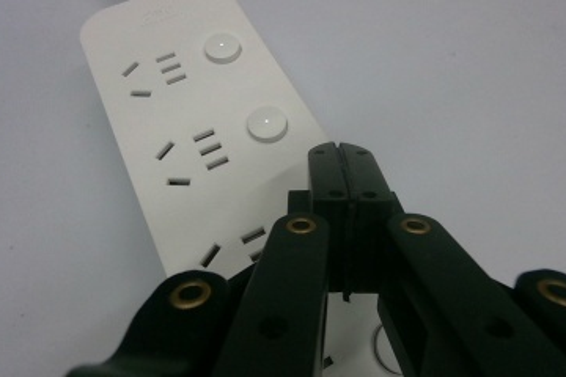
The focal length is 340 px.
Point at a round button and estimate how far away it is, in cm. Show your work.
Location: (268, 121)
Endpoints: (247, 124), (286, 124)
Apparent size = 286 − 247 = 39 px
Physical size ≈ 1.4 cm
Depth = focal length × physical size / apparent size = 340 × 1.4 / 39 = 12.2 cm
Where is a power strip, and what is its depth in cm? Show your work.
Location: (214, 124)
Endpoints: (125, 158), (297, 94)
Apparent size = √((297 − 125)² + (158 − 94)²) = 184 px
Physical size ≈ 6.7 cm
Depth = focal length × physical size / apparent size = 340 × 6.7 / 184 = 12.4 cm
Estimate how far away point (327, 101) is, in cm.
17.2
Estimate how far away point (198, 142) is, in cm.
12.1
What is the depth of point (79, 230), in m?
0.14
